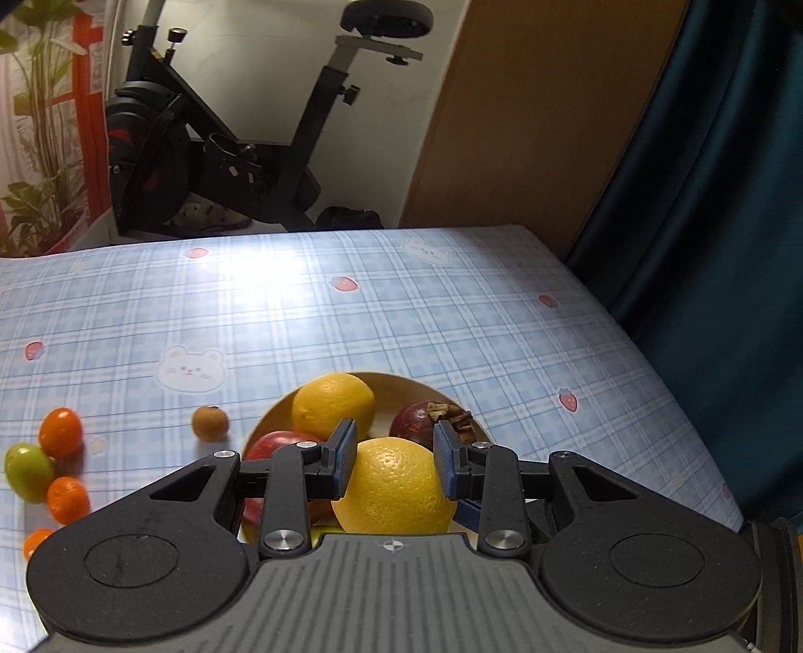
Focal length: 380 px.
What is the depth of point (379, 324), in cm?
36.9
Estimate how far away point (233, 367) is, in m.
0.297
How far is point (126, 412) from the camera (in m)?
0.241
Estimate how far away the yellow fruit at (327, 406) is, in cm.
25.5
